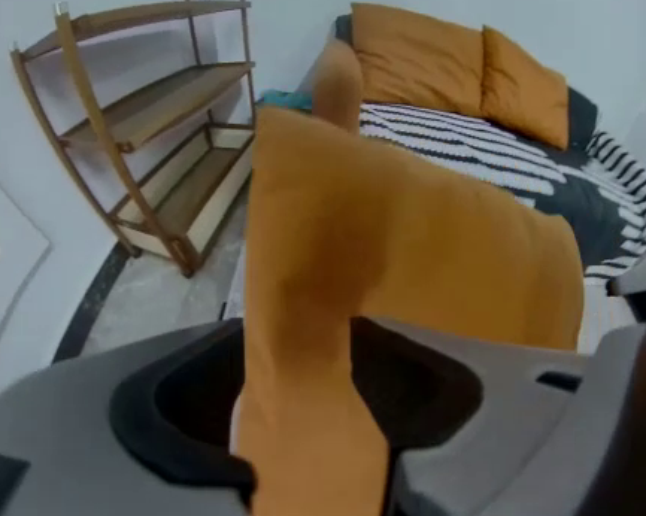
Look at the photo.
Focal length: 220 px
distance camera to the wooden shelf at x=143, y=120: 339mm
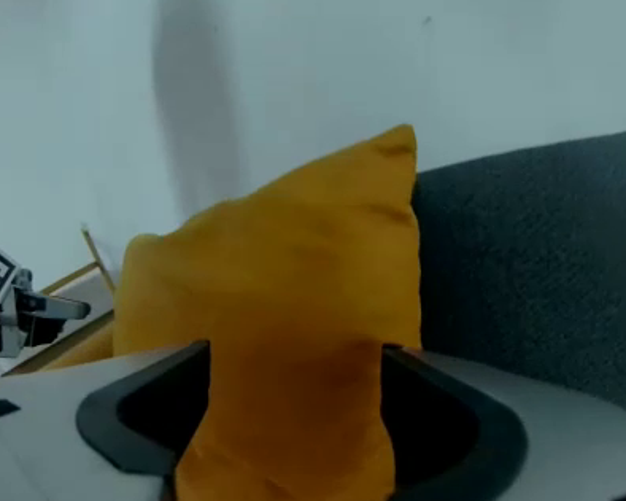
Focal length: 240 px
distance camera to the spot at pixel x=342, y=128: 230mm
